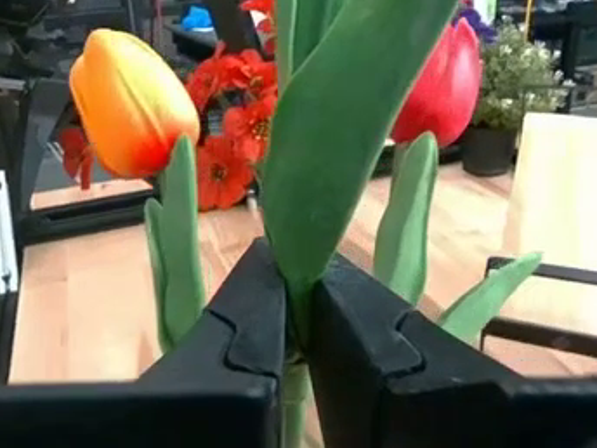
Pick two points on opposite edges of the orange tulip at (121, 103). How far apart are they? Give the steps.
True size: about 3.1 cm
Edges: (83, 122), (175, 77)
Size in the image = sqrt((175 - 83)^2 + (122 - 77)^2) = 102 px
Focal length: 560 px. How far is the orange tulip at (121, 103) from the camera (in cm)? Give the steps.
Depth = focal length * true size / size in the image = 560 * 3.1 / 102 = 17.0 cm
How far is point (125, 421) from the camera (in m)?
0.04
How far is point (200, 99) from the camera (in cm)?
34.2
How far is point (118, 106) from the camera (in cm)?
16.2
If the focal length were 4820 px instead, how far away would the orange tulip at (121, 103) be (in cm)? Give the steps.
Depth = focal length * true size / size in the image = 4820 * 3.1 / 102 = 146.5 cm
